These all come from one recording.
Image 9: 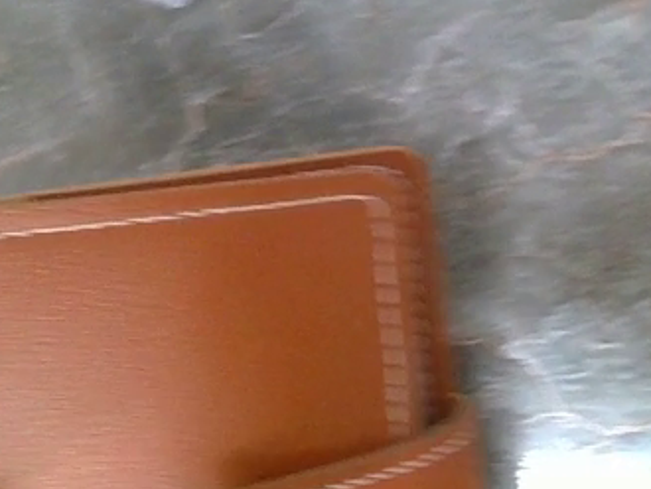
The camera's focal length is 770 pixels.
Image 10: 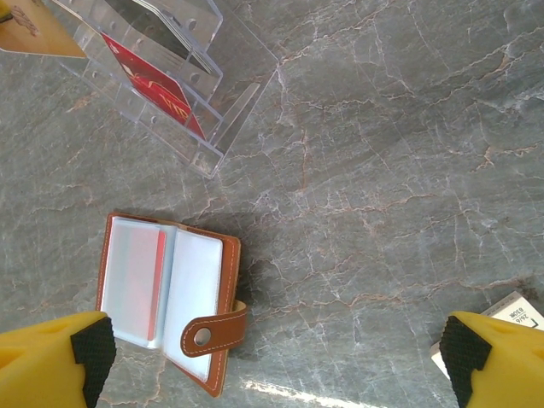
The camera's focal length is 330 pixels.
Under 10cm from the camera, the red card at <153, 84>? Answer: no
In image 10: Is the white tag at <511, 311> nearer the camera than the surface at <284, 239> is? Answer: yes
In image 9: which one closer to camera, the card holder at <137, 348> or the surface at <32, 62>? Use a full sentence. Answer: Comparing how far the card holder at <137, 348> and the surface at <32, 62> are from the camera, the nearer is the card holder at <137, 348>.
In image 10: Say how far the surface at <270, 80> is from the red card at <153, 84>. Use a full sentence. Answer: Taking depth into account, the surface at <270, 80> and the red card at <153, 84> are 8.1cm apart.
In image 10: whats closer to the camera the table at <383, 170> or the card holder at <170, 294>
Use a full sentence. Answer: When the table at <383, 170> and the card holder at <170, 294> are compared by distance to the camera, the closer is the table.
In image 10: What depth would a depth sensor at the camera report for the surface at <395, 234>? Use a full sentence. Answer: The surface at <395, 234> has a depth from the camera of 19.9cm.
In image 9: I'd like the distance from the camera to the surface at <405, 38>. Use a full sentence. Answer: The depth at the surface at <405, 38> is 11.9cm.
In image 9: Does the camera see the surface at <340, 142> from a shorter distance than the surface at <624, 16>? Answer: no
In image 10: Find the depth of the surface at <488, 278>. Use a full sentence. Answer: Relative to the camera, the surface at <488, 278> sits at a depth of 17.7cm.
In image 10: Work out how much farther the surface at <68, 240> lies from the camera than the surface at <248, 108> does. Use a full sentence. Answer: The surface at <68, 240> is farther from the camera than the surface at <248, 108> by 8.5cm.
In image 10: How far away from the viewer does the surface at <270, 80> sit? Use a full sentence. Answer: The z-distance from the camera to the surface at <270, 80> is 24.3cm.
